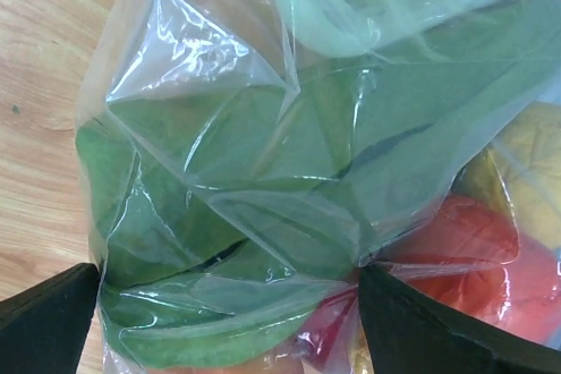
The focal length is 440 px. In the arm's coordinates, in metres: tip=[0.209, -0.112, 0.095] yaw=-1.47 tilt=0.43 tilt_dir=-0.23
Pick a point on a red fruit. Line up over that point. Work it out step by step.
Red fruit: pixel (501, 278)
Where the gripper would land: (225, 276)
Gap right in the picture: about 0.093 m
Gap up in the picture: about 0.001 m
Picture right, in the arm's axes = (cos(yaw), sin(yaw)) = (cos(-1.47), sin(-1.47)) = (0.101, -0.995)
Picture up, in the arm's axes = (-sin(yaw), cos(yaw)) = (0.995, 0.101)
Move = gap right * picture right + gap up * picture up = 0.093 * (0.101, -0.995) + 0.001 * (0.995, 0.101) = (0.010, -0.092) m
Goal = tip + move = (0.209, -0.112) + (0.010, -0.092) = (0.219, -0.204) m
Distance to move = sqrt(0.010^2 + (-0.092)^2) = 0.093 m
Lined up to begin with (within 0.02 m)? 0.093 >= 0.02, so no
